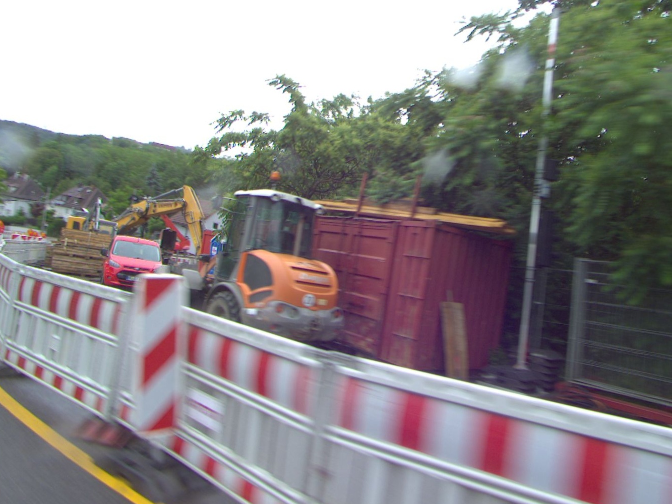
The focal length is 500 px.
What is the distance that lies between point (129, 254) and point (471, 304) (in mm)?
14072

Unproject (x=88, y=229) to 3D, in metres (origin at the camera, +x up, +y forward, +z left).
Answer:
(1.00, 24.54, 11.54)

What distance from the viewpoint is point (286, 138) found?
13.7 metres

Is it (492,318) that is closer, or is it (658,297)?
(658,297)

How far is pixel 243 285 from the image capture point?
790cm

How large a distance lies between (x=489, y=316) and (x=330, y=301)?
2.84m

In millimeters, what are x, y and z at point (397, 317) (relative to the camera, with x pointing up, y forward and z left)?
(-1003, 7879, -988)

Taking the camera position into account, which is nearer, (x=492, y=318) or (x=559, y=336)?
(x=492, y=318)

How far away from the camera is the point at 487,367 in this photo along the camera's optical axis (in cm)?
854

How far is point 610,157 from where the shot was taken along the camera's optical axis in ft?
17.1

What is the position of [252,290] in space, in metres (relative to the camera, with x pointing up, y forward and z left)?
(-0.57, 7.73, 1.26)

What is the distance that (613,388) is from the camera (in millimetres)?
6922

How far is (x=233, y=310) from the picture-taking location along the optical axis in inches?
302

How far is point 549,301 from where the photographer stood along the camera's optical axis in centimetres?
885

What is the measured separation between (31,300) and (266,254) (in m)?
3.25

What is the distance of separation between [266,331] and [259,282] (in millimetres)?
758

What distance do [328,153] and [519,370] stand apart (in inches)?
255

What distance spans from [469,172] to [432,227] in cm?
112

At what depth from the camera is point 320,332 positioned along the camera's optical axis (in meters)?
7.71

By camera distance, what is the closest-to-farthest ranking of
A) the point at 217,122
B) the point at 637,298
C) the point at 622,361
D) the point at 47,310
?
the point at 47,310
the point at 637,298
the point at 622,361
the point at 217,122

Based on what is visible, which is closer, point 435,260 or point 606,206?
point 606,206

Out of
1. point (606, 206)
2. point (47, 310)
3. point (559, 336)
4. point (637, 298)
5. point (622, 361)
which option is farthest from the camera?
point (559, 336)

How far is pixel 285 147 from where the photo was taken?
14205 millimetres
